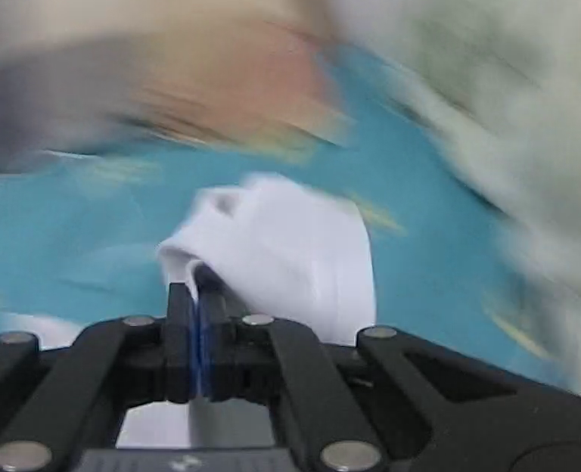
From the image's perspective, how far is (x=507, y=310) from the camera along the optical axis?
0.359 meters

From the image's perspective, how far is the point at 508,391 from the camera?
0.077 metres

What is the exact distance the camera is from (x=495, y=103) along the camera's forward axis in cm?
46.5

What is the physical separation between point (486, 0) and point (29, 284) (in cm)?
49.9

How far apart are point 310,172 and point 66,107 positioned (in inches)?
14.39

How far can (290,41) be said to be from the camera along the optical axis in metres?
0.754

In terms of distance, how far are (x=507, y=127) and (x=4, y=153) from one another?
0.615 metres

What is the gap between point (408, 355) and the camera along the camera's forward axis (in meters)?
0.091

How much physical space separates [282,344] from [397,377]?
0.071ft

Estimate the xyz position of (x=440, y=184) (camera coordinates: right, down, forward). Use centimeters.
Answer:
(13.6, -4.3, 49.2)

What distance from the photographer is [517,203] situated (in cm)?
38.0

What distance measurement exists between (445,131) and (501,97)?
0.081 metres

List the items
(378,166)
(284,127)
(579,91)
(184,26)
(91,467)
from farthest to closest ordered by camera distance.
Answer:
1. (184,26)
2. (284,127)
3. (378,166)
4. (579,91)
5. (91,467)

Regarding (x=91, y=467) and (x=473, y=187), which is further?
(x=473, y=187)

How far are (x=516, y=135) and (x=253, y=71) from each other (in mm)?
425

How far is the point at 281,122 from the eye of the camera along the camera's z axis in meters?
0.661

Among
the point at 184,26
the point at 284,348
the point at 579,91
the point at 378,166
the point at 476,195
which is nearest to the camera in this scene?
the point at 284,348

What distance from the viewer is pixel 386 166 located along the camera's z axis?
0.541 meters

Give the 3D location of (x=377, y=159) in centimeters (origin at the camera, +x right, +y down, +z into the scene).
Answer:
(8.7, -7.3, 55.1)

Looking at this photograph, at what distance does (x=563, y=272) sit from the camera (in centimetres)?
29.2

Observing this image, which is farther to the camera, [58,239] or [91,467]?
[58,239]

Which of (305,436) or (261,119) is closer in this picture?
(305,436)

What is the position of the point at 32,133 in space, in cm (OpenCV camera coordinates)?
(-34.5, -13.4, 68.8)
